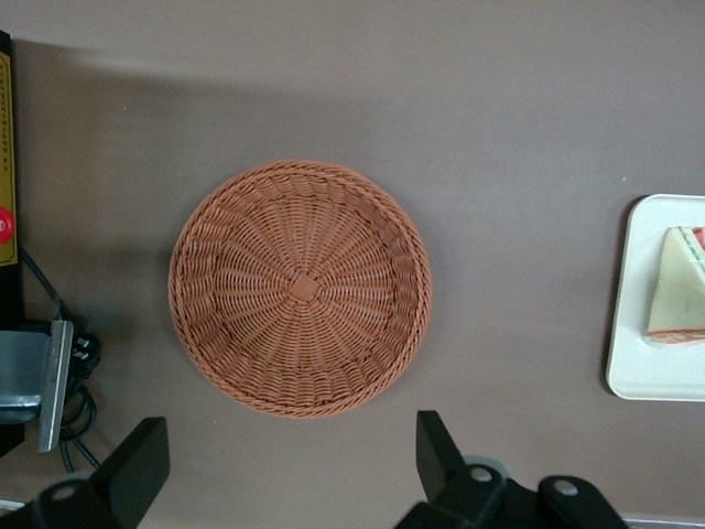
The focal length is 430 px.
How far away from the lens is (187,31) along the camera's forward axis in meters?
0.486

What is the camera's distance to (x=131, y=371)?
1.778 feet

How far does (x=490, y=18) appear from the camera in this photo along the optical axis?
0.492 m

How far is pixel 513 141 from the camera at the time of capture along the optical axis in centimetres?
51.2

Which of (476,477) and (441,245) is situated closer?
(476,477)

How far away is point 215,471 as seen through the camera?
56.5cm

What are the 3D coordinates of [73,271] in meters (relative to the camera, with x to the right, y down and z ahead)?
(-0.347, 0.002, 0.522)

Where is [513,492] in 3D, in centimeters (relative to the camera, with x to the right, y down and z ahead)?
(3.8, 5.3, 10.2)

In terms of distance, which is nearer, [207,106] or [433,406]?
[207,106]

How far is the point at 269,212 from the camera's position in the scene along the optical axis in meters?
0.502

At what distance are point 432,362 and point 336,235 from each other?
0.205 m

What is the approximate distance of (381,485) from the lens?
57.4 centimetres

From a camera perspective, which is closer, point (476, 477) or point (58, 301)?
point (476, 477)

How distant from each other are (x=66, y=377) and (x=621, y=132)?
711mm

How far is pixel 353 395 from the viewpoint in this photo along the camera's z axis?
19.72 inches

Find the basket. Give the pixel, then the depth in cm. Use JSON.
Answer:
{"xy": [300, 289], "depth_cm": 52.1}

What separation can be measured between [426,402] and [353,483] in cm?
14.9

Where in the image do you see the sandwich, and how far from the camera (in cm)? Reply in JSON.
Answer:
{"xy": [683, 289], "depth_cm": 53.8}

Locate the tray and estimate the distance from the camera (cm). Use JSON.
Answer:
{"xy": [644, 369], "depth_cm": 55.7}

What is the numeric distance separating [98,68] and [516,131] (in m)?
0.494
